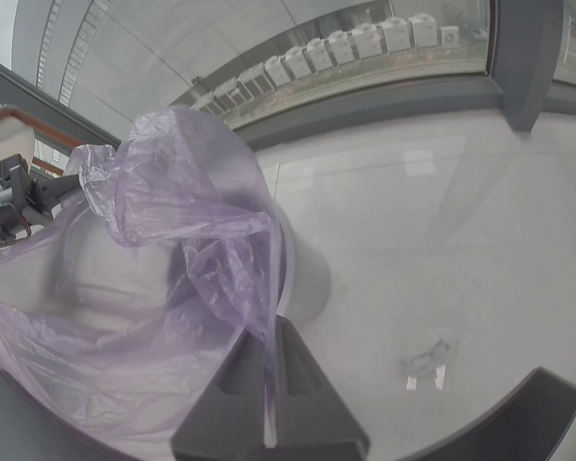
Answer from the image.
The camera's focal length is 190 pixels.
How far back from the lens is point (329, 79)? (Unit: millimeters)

416

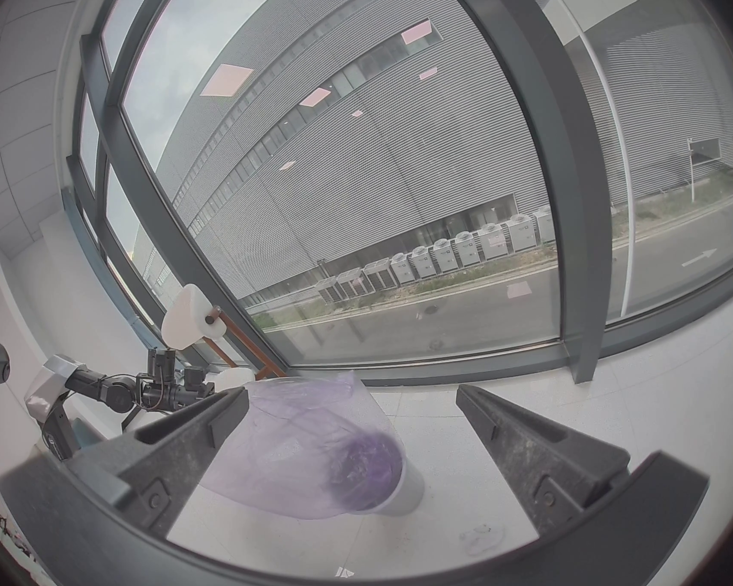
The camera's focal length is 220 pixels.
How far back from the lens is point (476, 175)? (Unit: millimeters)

466

